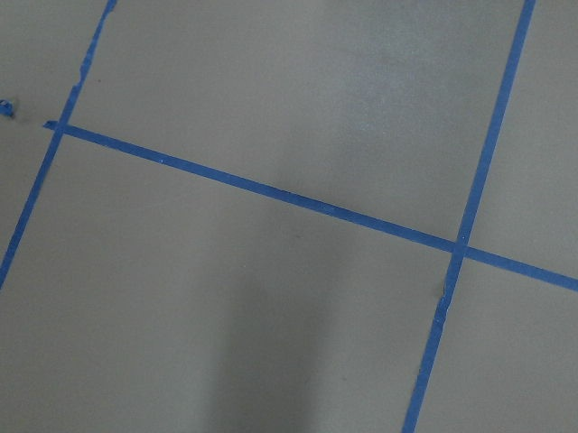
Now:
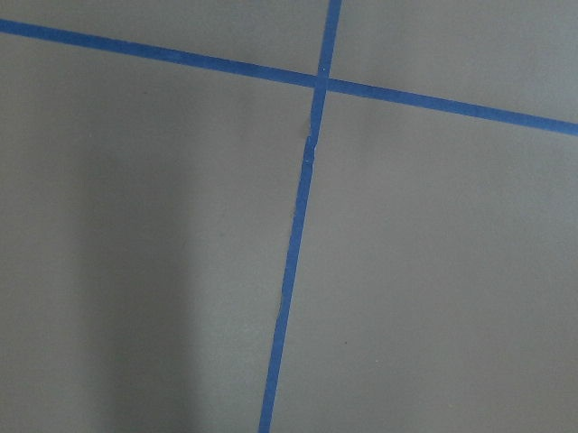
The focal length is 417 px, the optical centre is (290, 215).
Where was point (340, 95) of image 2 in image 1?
[477, 263]
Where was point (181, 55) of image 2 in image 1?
[334, 209]
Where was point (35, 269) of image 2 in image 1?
[169, 378]
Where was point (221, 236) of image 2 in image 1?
[344, 380]
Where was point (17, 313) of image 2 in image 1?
[143, 417]
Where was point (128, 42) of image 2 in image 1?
[292, 193]
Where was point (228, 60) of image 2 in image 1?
[375, 219]
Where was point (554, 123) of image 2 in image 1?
out of view
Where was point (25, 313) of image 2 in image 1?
[150, 419]
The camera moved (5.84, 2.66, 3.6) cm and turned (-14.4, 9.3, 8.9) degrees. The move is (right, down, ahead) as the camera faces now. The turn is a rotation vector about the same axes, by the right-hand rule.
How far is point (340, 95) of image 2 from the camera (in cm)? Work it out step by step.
In image 1: (477, 263)
Lens distortion: small
Without the rotation = (477, 263) rotated by (14.4, -9.3, -8.9) degrees = (399, 135)
Shift in x = 399 - 340 = 59 px
Pixels from centre = 399 - 290 = 109 px
Depth = (focal length × move right - pixels from centre × move ahead) / shift = (417 × 5.84 - 109 × 3.6) / 59 = (2435.28 - 392.4) / 59 = 2042.88 / 59 = 34.6 cm
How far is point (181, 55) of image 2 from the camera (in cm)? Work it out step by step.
In image 1: (334, 209)
Lens distortion: small
Without the rotation = (334, 209) rotated by (14.4, -9.3, -8.9) degrees = (257, 100)
Shift in x = 257 - 181 = 76 px
Pixels from centre = 257 - 290 = -33 px
Depth = (focal length × move right - pixels from centre × move ahead) / shift = (417 × 5.84 - (-33) × 3.6) / 76 = (2435.28 - (-118.8)) / 76 = 2554.08 / 76 = 33.6 cm
